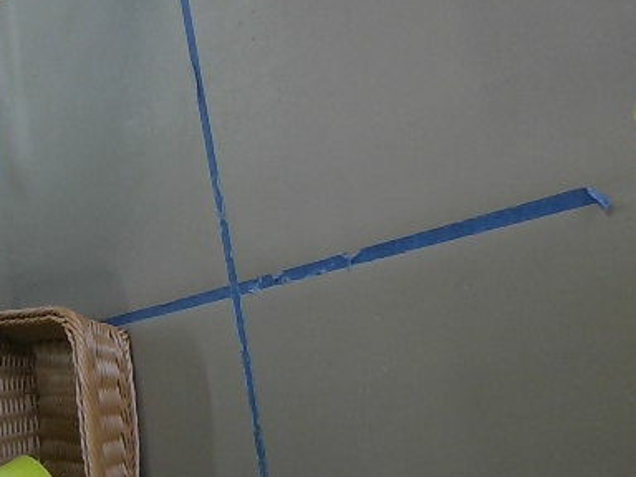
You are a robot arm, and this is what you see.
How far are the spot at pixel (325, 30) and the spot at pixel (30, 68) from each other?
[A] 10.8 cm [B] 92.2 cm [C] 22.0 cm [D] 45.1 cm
D
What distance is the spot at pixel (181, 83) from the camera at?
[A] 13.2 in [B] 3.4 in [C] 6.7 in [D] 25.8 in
D
